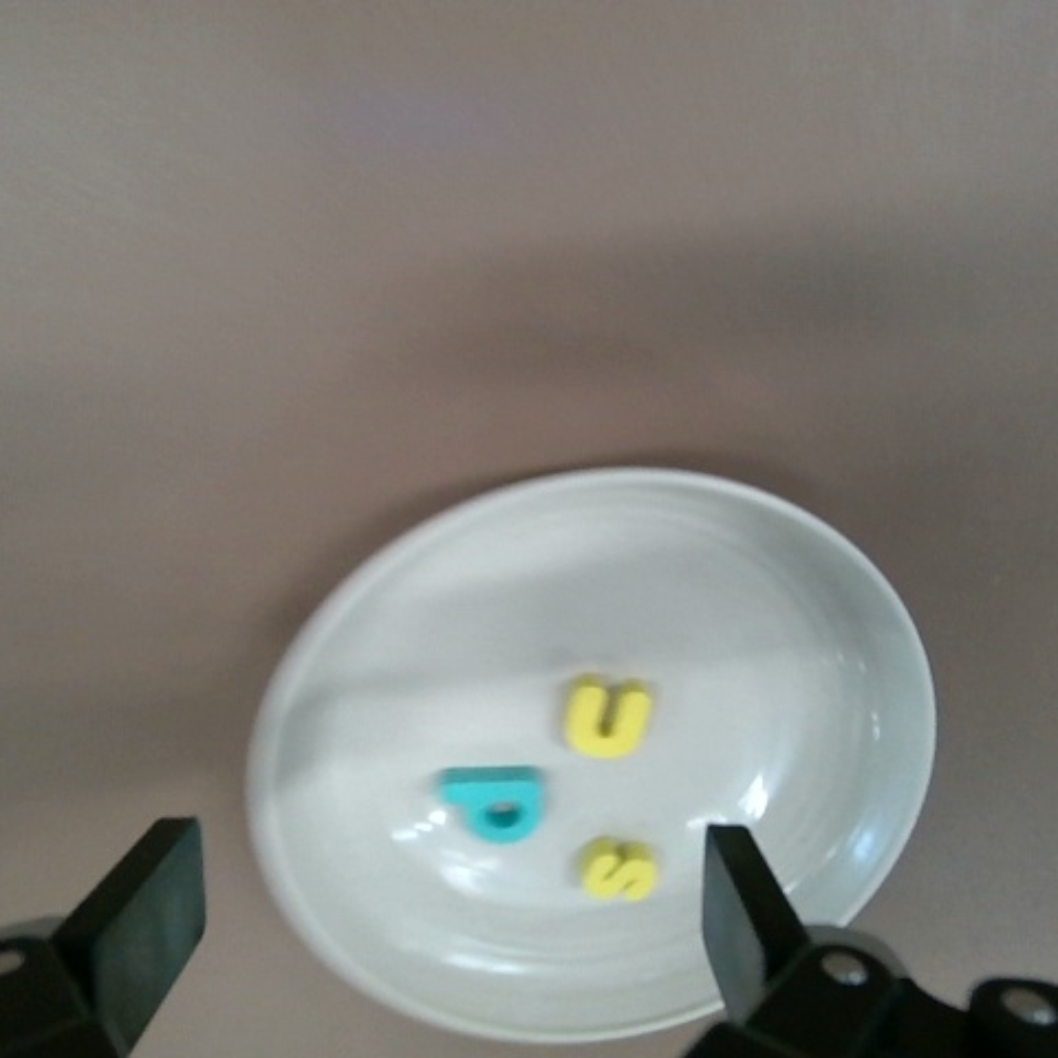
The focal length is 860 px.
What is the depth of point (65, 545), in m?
0.232
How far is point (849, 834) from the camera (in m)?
0.277
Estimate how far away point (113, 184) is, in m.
0.202
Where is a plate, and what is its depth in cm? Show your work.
Pixel: (382, 664)
Edges: (309, 949), (867, 562)
Span in pixels = √((867 - 309)² + (949 - 562)²) = 679 px
Physical span ≈ 19.8 cm
Depth = focal length · physical span / span in pixels = 860 · 19.8 / 679 = 25.1 cm
